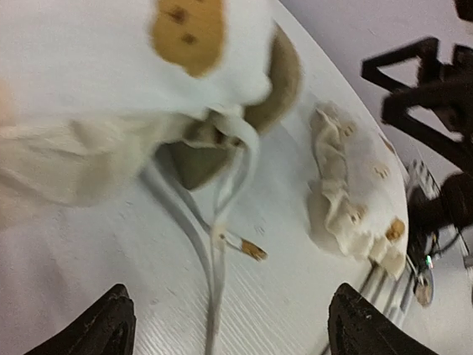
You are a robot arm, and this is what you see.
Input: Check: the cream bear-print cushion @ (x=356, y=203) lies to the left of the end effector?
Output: no
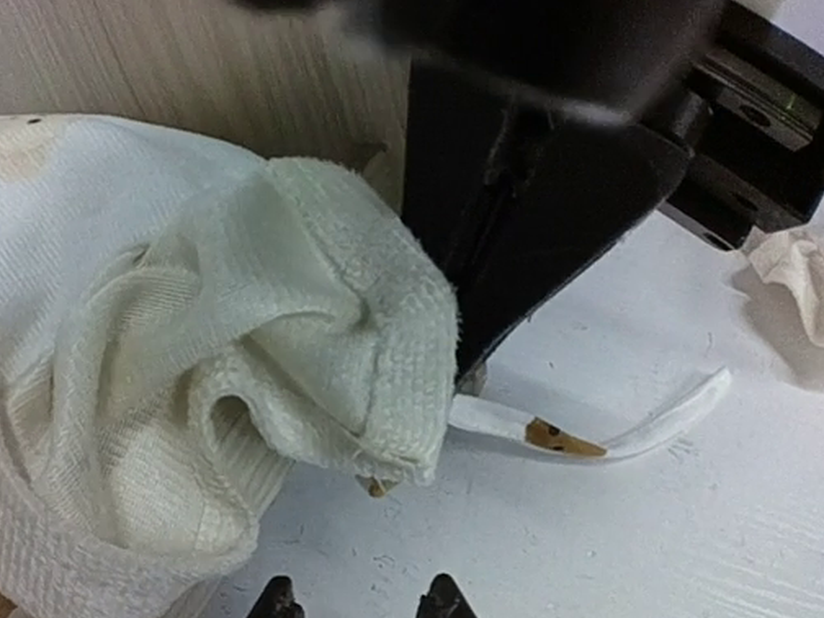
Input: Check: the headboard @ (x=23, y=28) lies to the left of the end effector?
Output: yes
